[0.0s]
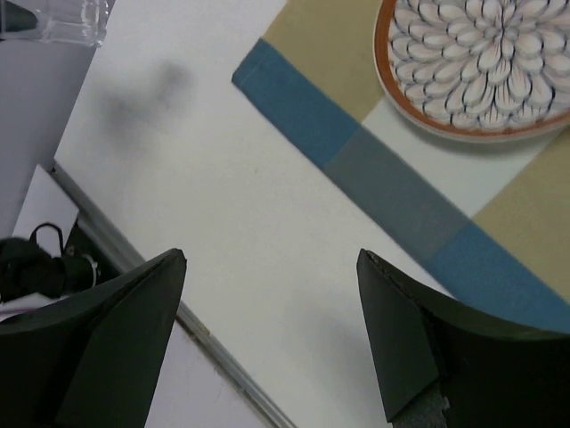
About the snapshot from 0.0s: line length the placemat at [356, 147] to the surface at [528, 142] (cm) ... 14.5
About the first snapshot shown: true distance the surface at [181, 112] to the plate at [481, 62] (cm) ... 37.7
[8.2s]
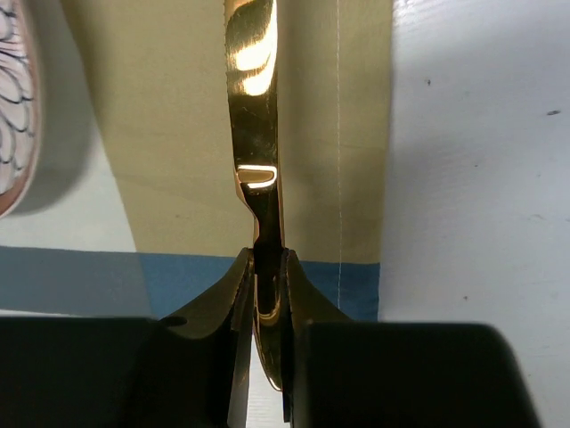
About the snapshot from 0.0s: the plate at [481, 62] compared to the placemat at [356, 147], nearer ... plate
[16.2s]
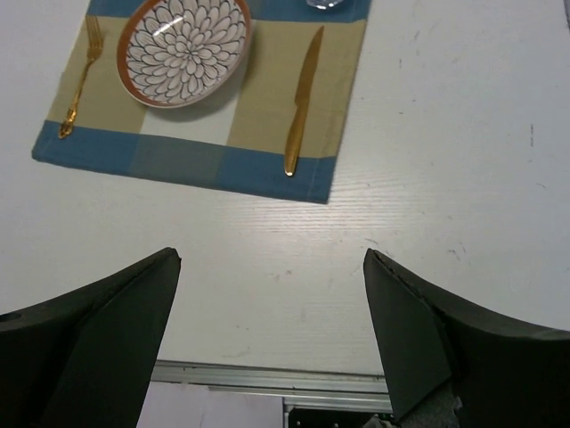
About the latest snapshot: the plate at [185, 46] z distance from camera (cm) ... 51.0
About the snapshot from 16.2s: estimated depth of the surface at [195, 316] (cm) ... 42.7
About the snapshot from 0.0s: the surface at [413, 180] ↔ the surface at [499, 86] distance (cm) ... 10.2
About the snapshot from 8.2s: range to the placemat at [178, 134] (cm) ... 18.0
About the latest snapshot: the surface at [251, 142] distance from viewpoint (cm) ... 45.6
